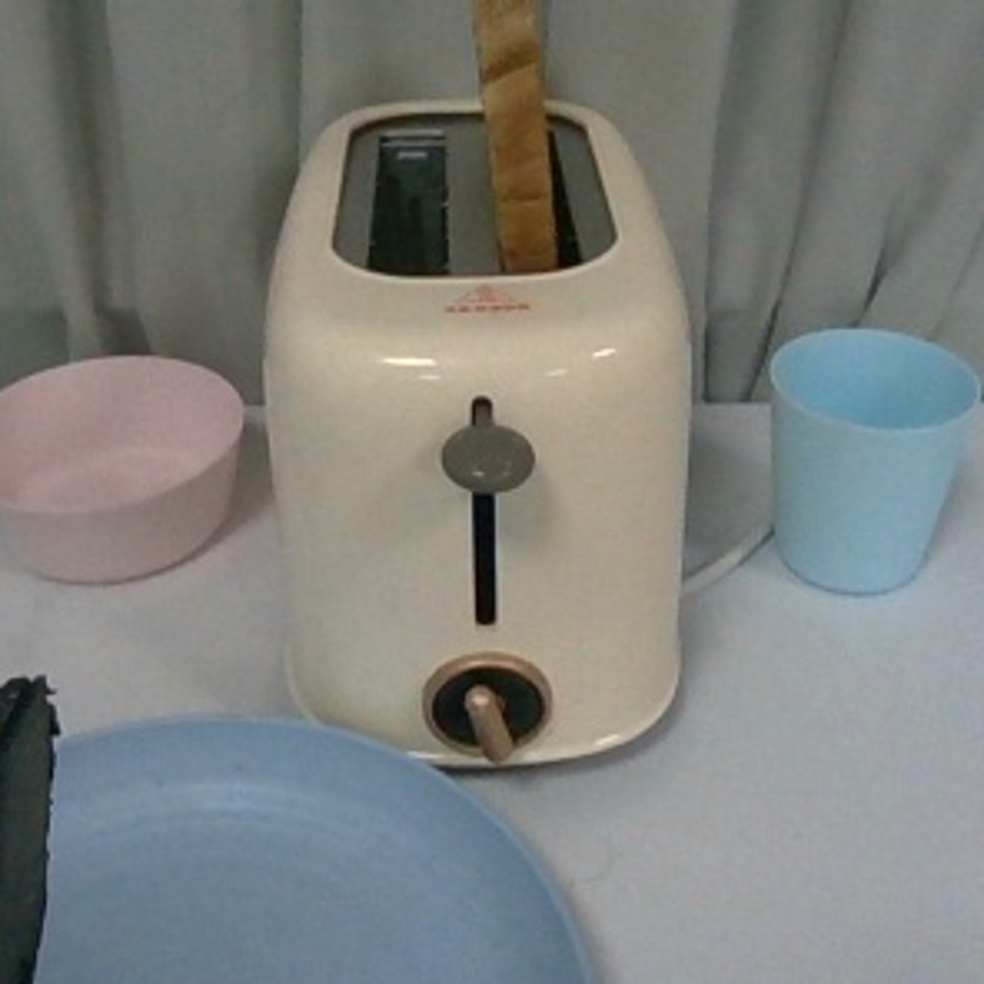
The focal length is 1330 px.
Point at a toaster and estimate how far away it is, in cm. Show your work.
Position in the image: (480, 423)
Endpoints: (270, 433), (686, 433)
Span in the image = 686 - 270 = 416 px
Physical span ~ 11.8 cm
Depth = focal length * physical span / span in the image = 1330 * 11.8 / 416 = 37.7 cm
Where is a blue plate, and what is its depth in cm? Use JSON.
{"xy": [310, 962], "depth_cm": 36.5}
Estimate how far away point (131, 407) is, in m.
0.578
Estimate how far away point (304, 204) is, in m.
0.434
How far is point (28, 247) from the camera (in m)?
0.568
